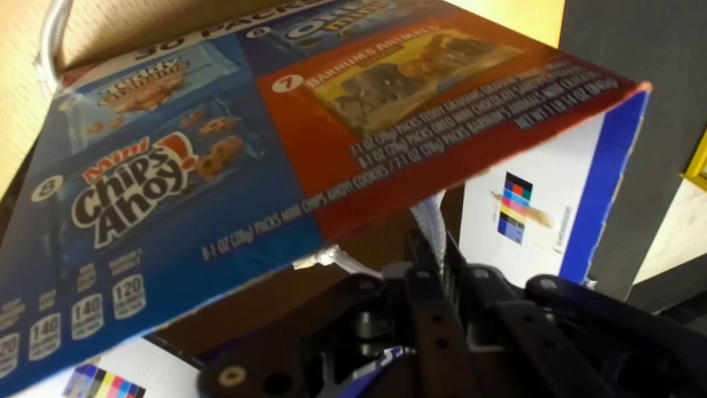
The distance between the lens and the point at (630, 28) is 1.63 m.
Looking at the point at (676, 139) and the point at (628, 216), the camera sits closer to the point at (676, 139).
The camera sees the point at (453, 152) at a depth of 0.12 m.
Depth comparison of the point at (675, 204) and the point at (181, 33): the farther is the point at (675, 204).
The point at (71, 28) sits 0.26 m from the camera.
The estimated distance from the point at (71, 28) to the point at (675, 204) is 3.17 m.
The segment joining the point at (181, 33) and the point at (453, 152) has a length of 0.24 m.
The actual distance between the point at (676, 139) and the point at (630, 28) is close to 0.86 m.
